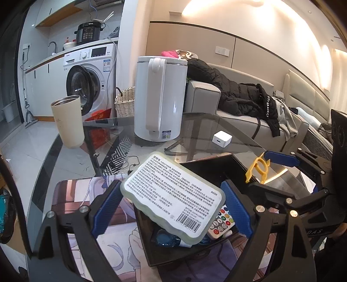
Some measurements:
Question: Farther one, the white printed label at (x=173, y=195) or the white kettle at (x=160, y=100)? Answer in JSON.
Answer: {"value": "white kettle"}

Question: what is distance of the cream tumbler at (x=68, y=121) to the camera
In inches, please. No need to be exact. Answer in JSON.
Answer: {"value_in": 9}

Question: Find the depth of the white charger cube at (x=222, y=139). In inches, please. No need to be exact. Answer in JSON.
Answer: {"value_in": 15}

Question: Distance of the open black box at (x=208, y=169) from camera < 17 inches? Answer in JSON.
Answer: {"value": true}

